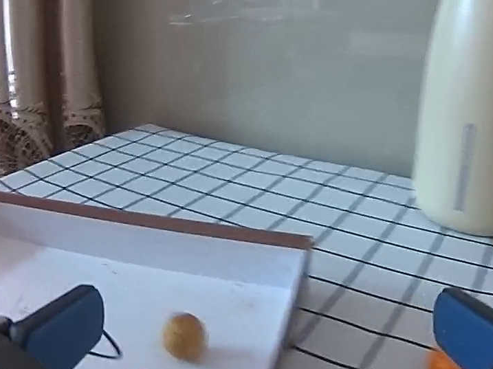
Q: The tan round fruit seen at x=183, y=337 won't move. To reach it, does the cream jug go up or down in the image?
A: down
Q: Left or right: which way does the tan round fruit seen at x=183, y=337 travel to reach the cream jug in this shot?
A: right
Q: Is the tan round fruit seen at x=183, y=337 narrower than a width of 0.6 inches? Write 1 for yes and 0 for no.
A: 0
